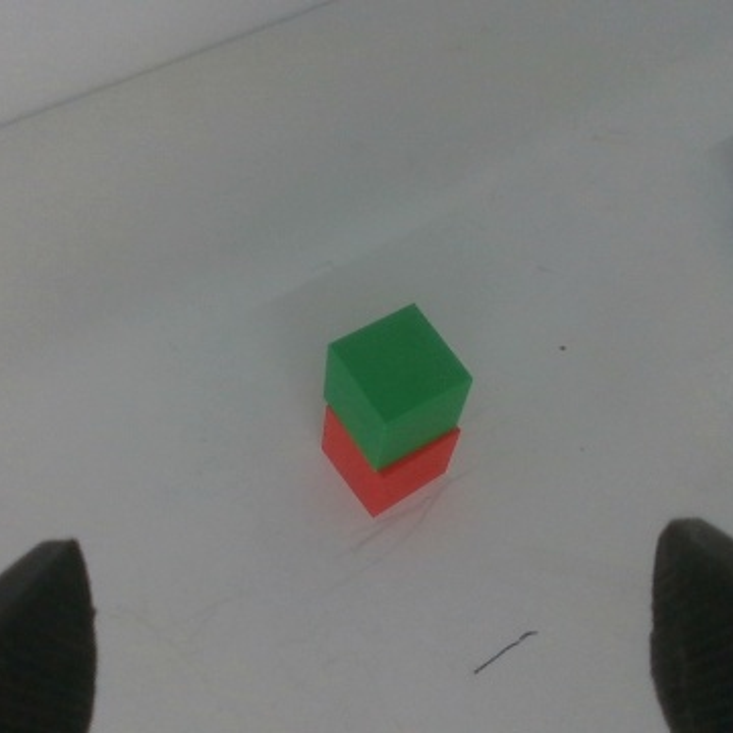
The true width of the green cube is 6 centimetres.
The depth of the green cube is 42 centimetres.
